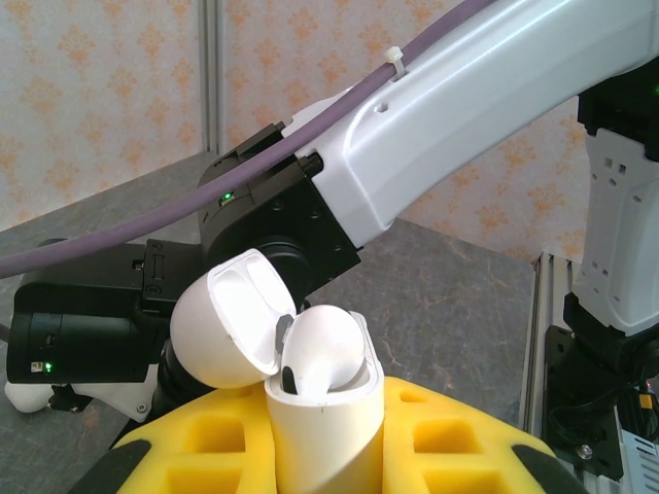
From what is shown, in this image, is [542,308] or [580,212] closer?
[542,308]

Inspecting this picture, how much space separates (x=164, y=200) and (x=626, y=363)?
66.9 centimetres

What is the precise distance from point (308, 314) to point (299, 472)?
2.6cm

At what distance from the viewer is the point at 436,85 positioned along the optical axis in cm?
16.6

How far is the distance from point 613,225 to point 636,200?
3.5 centimetres

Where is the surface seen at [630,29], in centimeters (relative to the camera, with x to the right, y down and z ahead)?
(13.3, -9.5, 17.5)

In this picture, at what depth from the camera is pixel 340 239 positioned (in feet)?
0.60

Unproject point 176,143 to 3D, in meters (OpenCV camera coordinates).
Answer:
(-0.312, -0.220, 0.852)

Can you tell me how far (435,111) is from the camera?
17.0 centimetres

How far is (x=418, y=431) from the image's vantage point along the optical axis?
68 mm

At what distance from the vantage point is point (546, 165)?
25.80 inches

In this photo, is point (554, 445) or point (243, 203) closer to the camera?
point (243, 203)

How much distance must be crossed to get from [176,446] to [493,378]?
475 millimetres

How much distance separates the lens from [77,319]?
181 millimetres

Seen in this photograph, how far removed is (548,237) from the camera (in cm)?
70.7

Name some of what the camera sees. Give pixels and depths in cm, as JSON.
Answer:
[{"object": "open white case", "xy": [319, 412], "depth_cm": 6.2}]

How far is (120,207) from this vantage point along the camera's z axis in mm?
660

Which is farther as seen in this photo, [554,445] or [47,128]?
[47,128]
